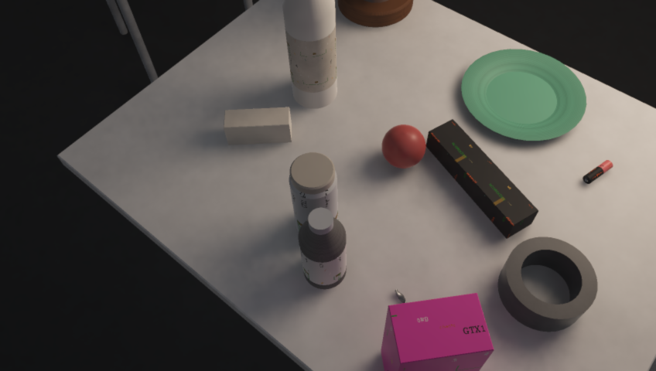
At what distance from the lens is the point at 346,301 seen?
767 millimetres

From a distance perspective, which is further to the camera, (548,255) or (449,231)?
(449,231)

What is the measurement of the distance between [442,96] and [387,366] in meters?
0.482

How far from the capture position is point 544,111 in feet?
3.048

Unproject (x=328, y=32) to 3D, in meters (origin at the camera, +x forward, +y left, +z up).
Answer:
(0.827, -0.001, 0.224)

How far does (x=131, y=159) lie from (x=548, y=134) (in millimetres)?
660

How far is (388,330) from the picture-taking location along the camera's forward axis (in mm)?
616

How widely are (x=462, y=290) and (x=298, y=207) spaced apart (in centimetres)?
25.0

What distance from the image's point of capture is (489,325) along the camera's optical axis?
74.3 centimetres

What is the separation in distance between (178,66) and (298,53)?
0.910ft

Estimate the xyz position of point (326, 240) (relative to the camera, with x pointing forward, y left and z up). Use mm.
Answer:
(683, 2, -67)

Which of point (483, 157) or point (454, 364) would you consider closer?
point (454, 364)

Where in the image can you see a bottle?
[322, 249]

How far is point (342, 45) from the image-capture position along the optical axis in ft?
3.386

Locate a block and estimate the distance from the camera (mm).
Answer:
[257, 126], 878 mm

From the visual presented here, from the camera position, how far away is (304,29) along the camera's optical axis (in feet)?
2.653

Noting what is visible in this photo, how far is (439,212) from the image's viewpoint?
0.837m

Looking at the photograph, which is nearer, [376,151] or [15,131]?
[376,151]

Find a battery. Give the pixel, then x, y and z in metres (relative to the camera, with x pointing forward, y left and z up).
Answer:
(597, 171), at (0.850, -0.404, 0.020)

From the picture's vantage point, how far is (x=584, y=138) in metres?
0.902
